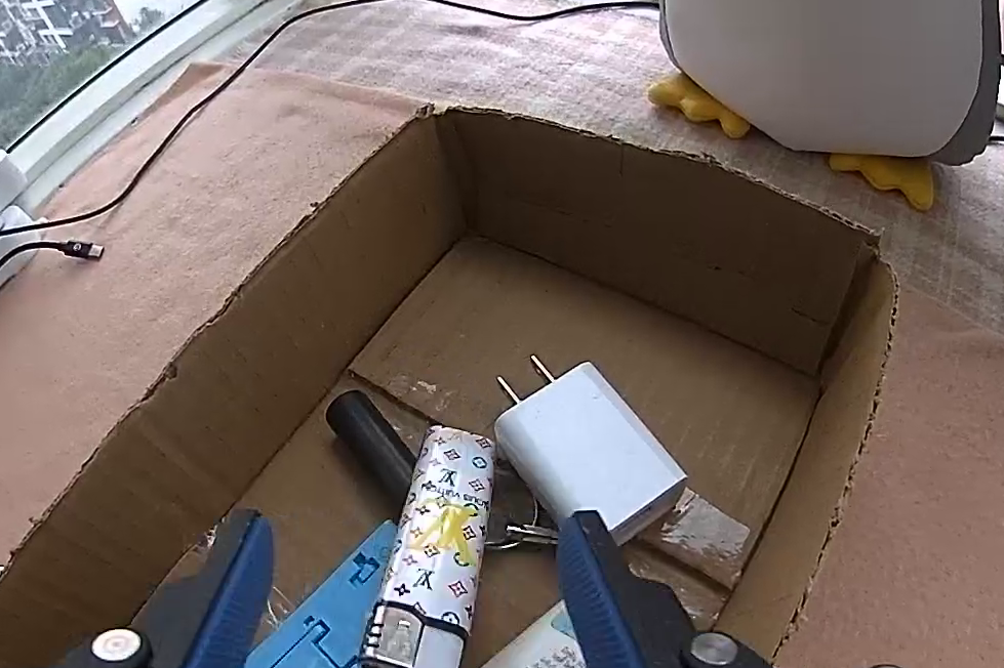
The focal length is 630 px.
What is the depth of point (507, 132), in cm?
20.6
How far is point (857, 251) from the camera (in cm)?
14.3
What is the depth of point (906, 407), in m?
0.172
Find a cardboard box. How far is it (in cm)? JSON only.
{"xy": [737, 311], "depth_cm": 19.1}
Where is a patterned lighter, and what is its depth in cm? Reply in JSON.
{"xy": [430, 585], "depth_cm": 15.8}
